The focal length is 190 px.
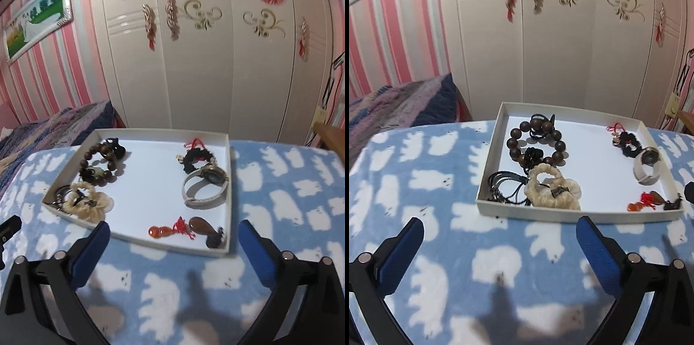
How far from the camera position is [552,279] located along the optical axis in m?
0.194

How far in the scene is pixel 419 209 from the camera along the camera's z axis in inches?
9.33

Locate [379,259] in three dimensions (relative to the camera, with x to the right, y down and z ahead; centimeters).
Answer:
(-6.1, 3.9, 5.7)

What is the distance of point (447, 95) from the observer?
910mm

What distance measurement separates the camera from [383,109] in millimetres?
871

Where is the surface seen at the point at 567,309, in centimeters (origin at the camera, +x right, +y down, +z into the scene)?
(5.8, 15.7, 16.9)

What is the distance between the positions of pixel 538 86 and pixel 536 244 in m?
0.984

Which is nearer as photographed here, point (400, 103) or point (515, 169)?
point (515, 169)

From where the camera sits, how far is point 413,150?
0.314 m

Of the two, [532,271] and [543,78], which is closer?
[532,271]

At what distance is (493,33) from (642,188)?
938 millimetres

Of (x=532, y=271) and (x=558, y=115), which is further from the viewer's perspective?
(x=558, y=115)

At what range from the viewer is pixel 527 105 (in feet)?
1.234

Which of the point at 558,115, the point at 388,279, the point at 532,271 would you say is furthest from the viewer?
the point at 558,115

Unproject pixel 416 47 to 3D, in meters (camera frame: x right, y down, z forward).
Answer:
(-0.879, -1.097, 1.163)

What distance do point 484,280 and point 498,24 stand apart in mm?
1020

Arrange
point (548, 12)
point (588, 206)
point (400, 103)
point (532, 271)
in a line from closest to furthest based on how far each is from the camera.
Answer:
point (532, 271), point (588, 206), point (548, 12), point (400, 103)

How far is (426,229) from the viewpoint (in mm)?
220

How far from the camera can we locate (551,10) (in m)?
0.669

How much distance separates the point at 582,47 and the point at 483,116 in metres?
0.743

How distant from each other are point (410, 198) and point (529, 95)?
0.971 m

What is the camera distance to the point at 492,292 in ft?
0.590

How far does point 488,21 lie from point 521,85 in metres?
0.422
